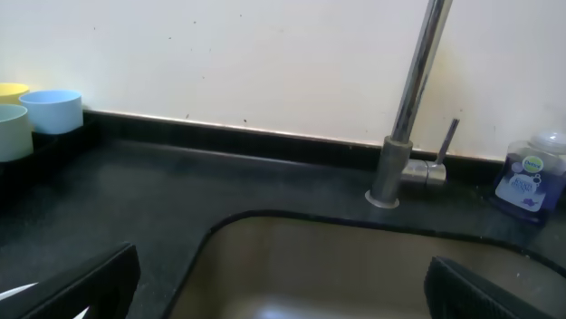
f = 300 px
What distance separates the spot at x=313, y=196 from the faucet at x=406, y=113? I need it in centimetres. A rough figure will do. Approximately 17 cm.
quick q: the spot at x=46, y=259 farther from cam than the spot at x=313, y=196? Nope.
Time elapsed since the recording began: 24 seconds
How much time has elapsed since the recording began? According to the information provided, 24 seconds have elapsed since the recording began.
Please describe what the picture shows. The picture shows a sink set into a dark countertop against a white wall, with a metal faucet, a soap bottle on the right, pastel-coloured cups or bowls on the left, and dark gripper fingers at the lower edges.
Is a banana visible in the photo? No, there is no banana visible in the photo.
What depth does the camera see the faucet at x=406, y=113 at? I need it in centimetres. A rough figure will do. Approximately 39 cm.
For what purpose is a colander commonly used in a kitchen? A colander is commonly used to drain water from foods such as pasta or washed vegetables.
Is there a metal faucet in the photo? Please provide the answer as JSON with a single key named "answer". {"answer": "yes"}
